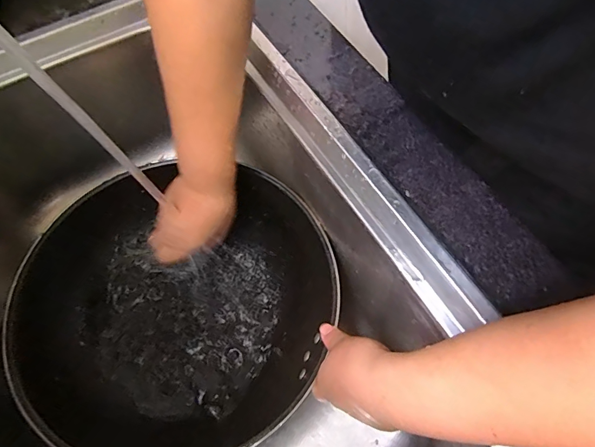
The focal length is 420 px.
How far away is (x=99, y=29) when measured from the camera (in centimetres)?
45.5

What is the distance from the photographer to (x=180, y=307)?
0.48 metres

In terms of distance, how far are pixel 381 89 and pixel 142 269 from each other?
33.6cm

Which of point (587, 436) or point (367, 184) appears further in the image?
point (367, 184)

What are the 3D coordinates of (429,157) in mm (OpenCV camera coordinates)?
(110, -54, 345)

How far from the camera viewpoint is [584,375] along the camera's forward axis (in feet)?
0.60

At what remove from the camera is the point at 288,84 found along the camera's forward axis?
38.9cm

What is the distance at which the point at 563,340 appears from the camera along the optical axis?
199mm

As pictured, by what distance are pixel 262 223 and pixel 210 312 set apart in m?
0.12

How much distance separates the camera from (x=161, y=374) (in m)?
0.44

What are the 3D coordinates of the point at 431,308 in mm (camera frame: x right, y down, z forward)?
(97, 61, 292)

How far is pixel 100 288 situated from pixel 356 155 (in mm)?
333

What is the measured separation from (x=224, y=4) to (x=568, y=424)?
349 millimetres

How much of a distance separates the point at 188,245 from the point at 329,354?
20.6 cm

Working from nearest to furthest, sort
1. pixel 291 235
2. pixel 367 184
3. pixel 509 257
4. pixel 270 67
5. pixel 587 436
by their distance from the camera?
pixel 587 436, pixel 509 257, pixel 367 184, pixel 270 67, pixel 291 235

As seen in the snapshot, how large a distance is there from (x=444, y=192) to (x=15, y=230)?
46.4 cm

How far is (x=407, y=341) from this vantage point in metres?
0.36

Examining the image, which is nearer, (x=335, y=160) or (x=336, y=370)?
(x=336, y=370)

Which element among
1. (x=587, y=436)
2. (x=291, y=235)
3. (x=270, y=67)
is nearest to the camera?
(x=587, y=436)

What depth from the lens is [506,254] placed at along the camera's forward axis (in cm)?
29.8

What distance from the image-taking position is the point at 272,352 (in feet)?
1.46

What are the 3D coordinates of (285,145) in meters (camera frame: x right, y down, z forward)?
(-0.011, -0.076, 0.417)

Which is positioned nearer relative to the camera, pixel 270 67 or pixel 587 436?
pixel 587 436
